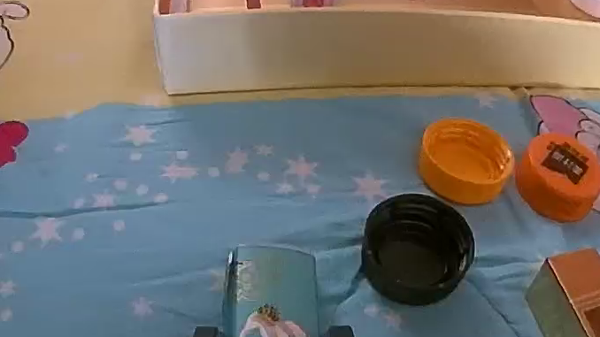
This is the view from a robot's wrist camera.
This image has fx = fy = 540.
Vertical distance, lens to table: 5 inches
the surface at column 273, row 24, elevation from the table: 1 inch
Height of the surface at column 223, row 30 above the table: 1 inch
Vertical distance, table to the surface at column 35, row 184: 0 inches
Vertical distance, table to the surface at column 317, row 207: 0 inches
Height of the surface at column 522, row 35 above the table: 1 inch
